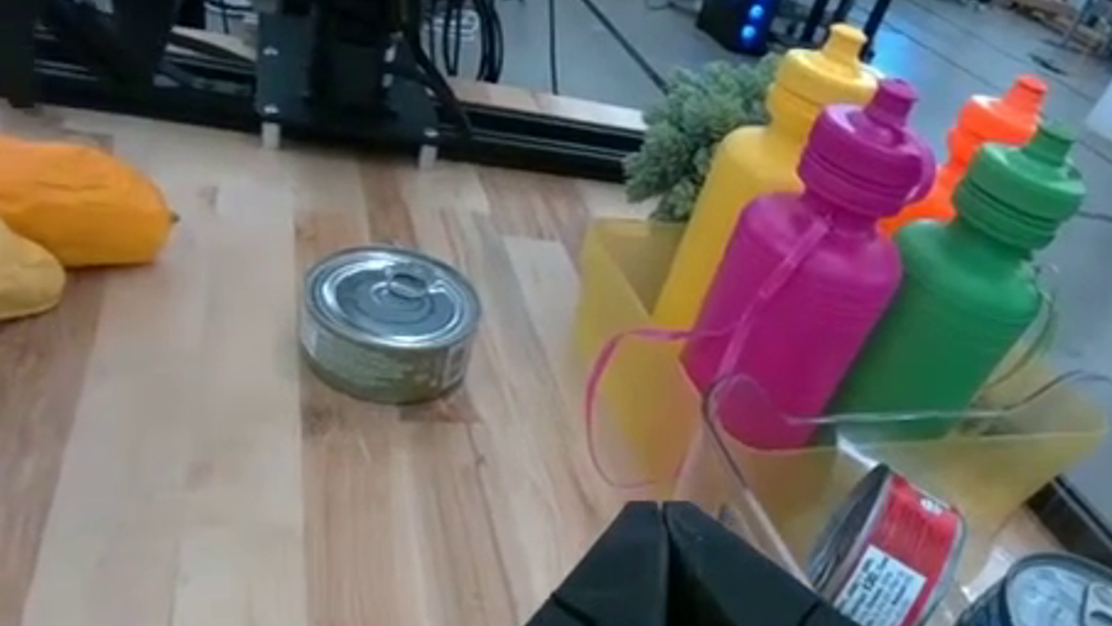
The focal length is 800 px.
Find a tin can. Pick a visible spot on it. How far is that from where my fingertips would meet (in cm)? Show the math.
Where the fingertips would meet: at (661, 532), depth ~ 10.9 cm
Tin can: at (391, 305), depth ~ 38.5 cm
Forward = object depth - fingertip depth = 38.5 - 10.9 = 27.6 cm
Right of the fingertips ~ -10.3 cm
Down from the fingertips ~ -6.2 cm
Total distance = sqrt(forward**2 + right**2 + down**2) = sqrt(27.6**2 + (-10.3)**2 + (-6.2)**2) = 30.1 cm
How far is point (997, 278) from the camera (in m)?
0.340
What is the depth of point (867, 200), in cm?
30.1
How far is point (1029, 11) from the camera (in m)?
5.891
